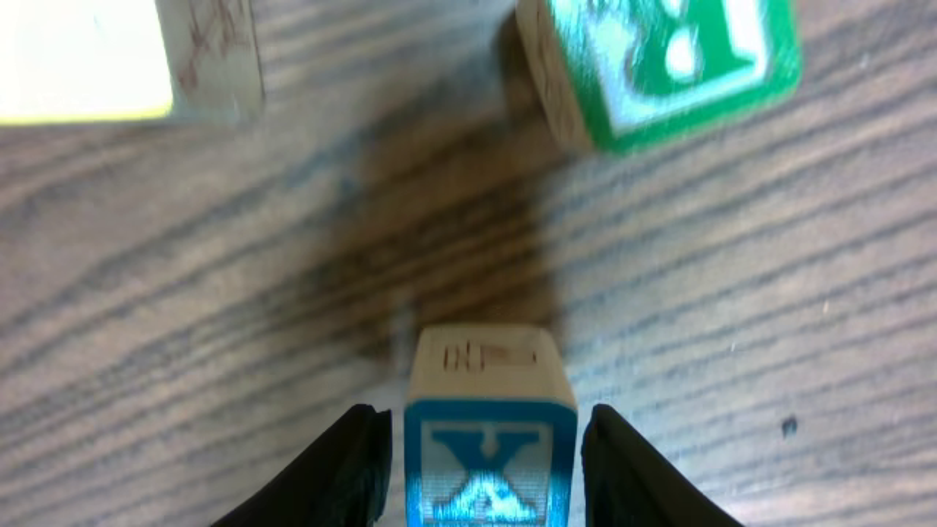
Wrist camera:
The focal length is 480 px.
Move the jaws to point at the cream picture cube located at [489, 417]: how far each way? [cm] Tell me briefly. Answer: 0.4 centimeters right and 1.3 centimeters up.
Is the picture-face cube located at [652, 66] located on the left relative to the gripper in this image? Answer: no
the depth at the cream picture cube located at [489, 417]? [cm] Tell me briefly. Answer: The depth is 8.1 centimeters.
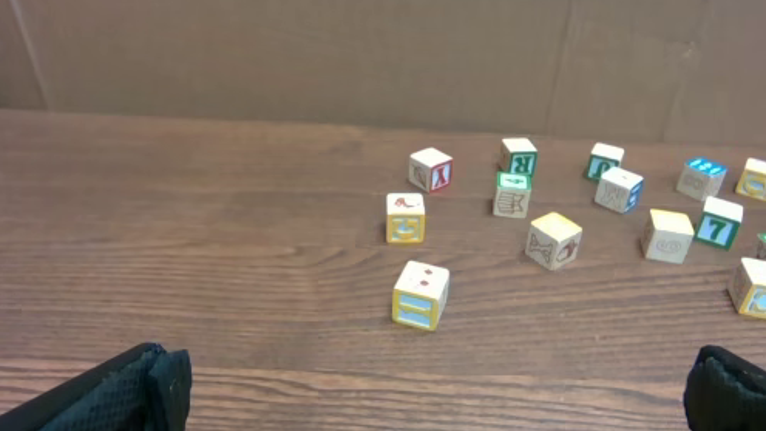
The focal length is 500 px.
Is the picture-face cube located at [762, 286] located on the left relative to the gripper in this image? Answer: no
the depth at the cream picture cube located at [669, 232]? [cm] Tell me briefly. Answer: The depth is 39.5 centimeters.
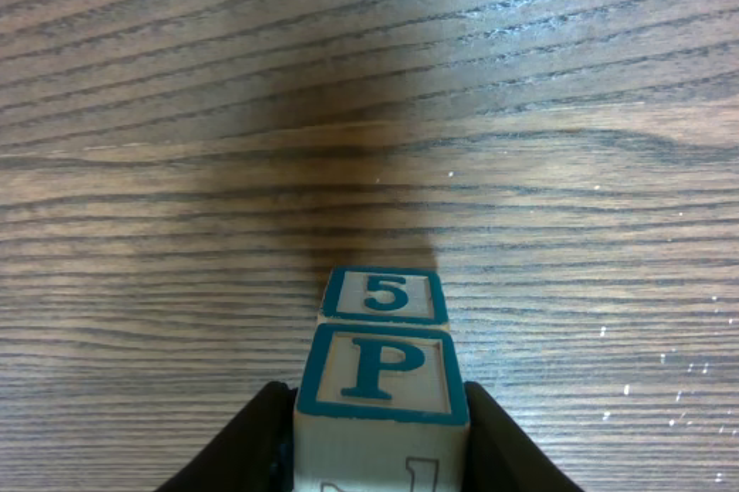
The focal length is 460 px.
the depth at the cream picture cube located at [380, 409]? [cm] Tell me briefly. Answer: The depth is 7.6 centimeters.
